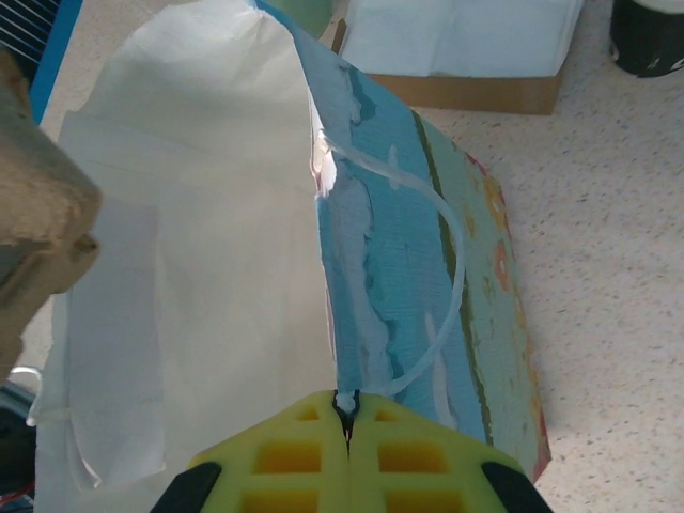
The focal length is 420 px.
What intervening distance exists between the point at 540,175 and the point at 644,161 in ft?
0.25

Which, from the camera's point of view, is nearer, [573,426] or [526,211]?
[573,426]

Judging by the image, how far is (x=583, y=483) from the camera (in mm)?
308

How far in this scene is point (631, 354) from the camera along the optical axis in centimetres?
31.2

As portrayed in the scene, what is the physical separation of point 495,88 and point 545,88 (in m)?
0.04

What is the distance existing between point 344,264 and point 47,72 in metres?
0.86

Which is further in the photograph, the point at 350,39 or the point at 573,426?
the point at 350,39

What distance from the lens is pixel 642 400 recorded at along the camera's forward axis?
304mm

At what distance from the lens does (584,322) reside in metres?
0.33

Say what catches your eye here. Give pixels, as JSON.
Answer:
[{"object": "white handle", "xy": [460, 267]}]

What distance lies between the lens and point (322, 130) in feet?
0.35

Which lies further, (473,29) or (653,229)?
(473,29)

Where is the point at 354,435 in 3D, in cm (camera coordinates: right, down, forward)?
(0.2, 3.0, 7.0)

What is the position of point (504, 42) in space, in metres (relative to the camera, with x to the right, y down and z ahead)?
(0.136, -0.185, 0.350)

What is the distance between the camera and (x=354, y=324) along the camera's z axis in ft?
0.32

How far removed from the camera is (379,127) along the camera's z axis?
0.14 metres

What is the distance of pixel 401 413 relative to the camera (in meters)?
0.08

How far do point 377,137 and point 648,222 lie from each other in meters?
0.30
